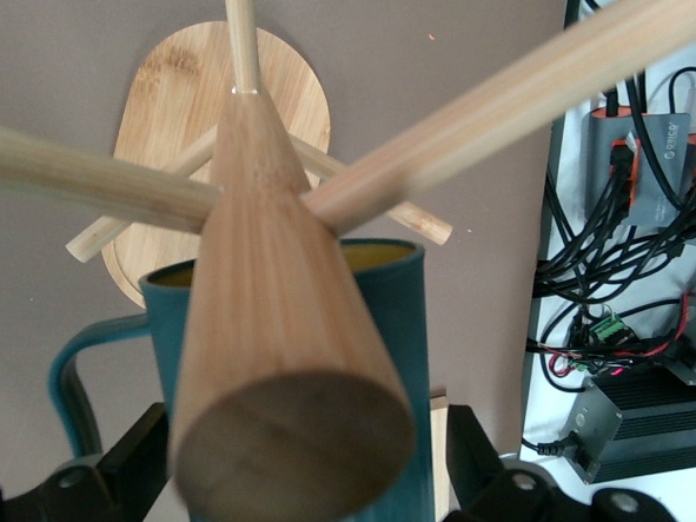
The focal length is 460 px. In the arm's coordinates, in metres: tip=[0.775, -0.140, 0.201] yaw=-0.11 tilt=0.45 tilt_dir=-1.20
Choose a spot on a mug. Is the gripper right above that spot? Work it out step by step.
Mug: at (388, 265)
Going straight down, the gripper lands at: (266, 218)
Gap right in the picture ≈ 0.017 m
Gap up in the picture ≈ 0.080 m (measured parallel to the ground, though from here the point appears below the landing spot)
Picture right, in the arm's axes = (cos(yaw), sin(yaw)) = (cos(-0.11), sin(-0.11)) = (0.994, -0.110)
Picture up, in the arm's axes = (-sin(yaw), cos(yaw)) = (0.110, 0.994)
Move = gap right · picture right + gap up · picture up = 0.017 · (0.994, -0.110) + 0.080 · (0.110, 0.994) = (0.026, 0.078) m
Target = tip + move = (0.775, -0.140) + (0.026, 0.078) = (0.801, -0.062) m
Distance to move = √(0.026² + 0.078²) = 0.082 m
Lined up (within 0.02 m)? 0.082 ≥ 0.02, so no
